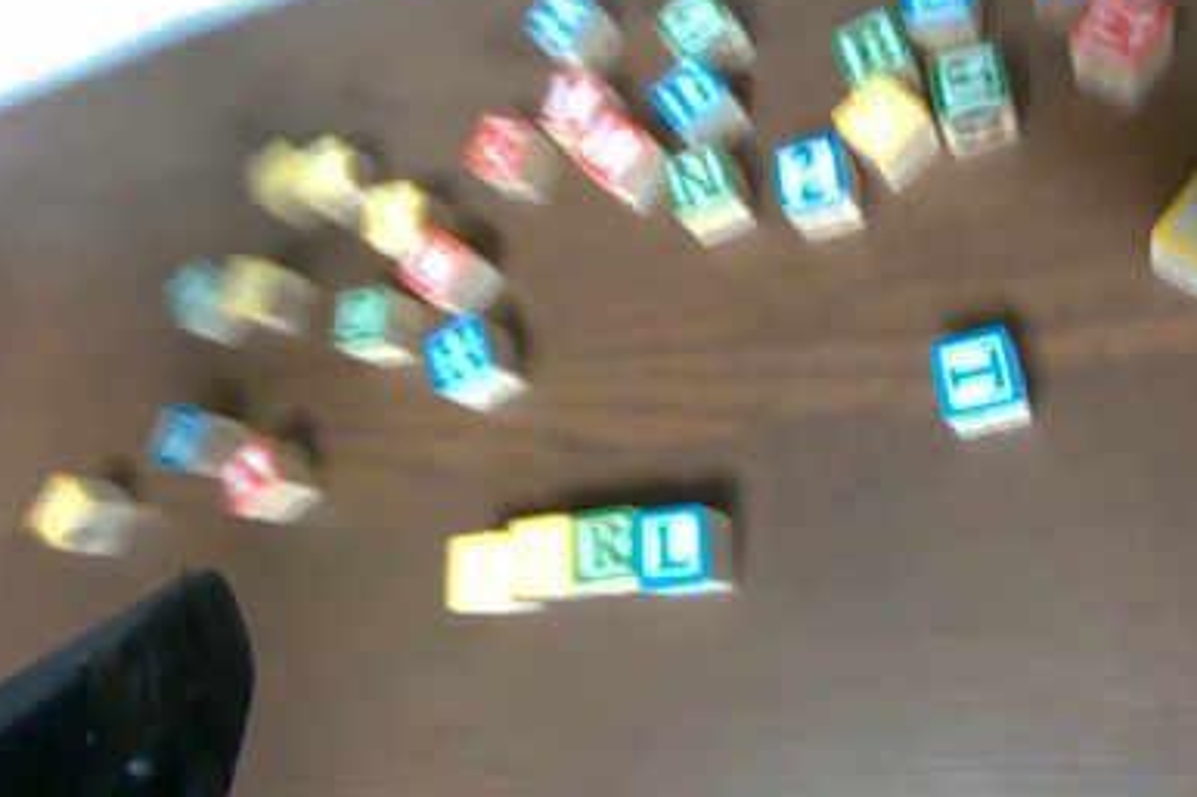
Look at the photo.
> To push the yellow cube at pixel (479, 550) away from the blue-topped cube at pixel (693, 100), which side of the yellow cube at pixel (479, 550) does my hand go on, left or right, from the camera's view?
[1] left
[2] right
[2] right
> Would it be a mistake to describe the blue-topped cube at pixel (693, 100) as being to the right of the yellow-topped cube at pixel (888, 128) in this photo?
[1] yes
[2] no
[1] yes
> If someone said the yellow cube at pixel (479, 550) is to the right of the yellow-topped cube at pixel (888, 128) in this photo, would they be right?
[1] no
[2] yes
[1] no
